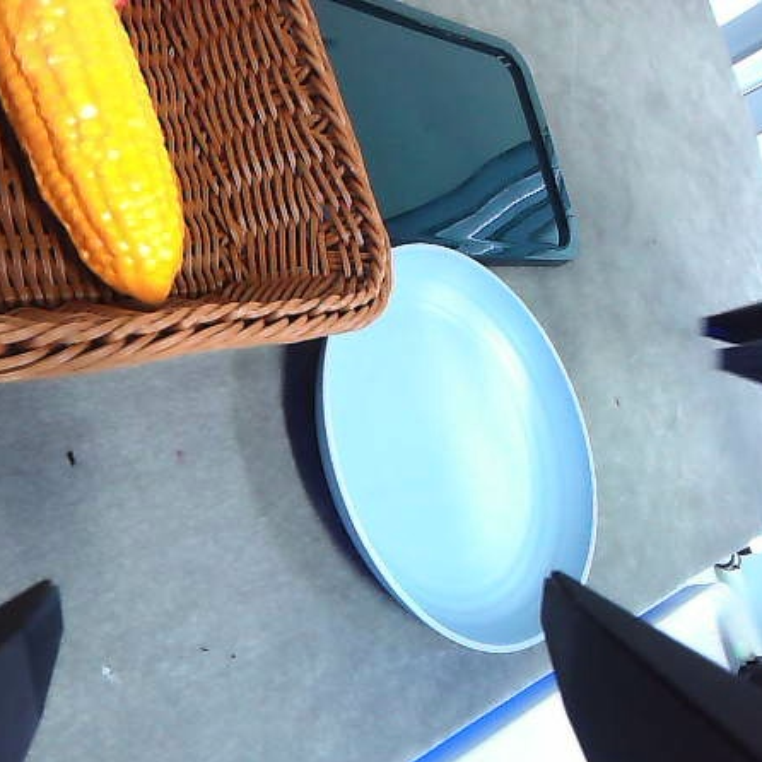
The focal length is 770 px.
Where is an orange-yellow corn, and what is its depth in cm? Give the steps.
Pixel: (58, 55)
Edges: (30, 163), (156, 115)
Size in the image = √((156 − 30)² + (163 − 115)²) = 135 px
Real size ≈ 4.5 cm
Distance from the camera = focal length × real size / size in the image = 770 × 4.5 / 135 = 25.7 cm
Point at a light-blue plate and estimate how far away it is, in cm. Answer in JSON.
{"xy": [453, 436], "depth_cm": 41.0}
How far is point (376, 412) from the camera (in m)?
0.377
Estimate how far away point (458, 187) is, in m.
0.476
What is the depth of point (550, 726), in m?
0.389
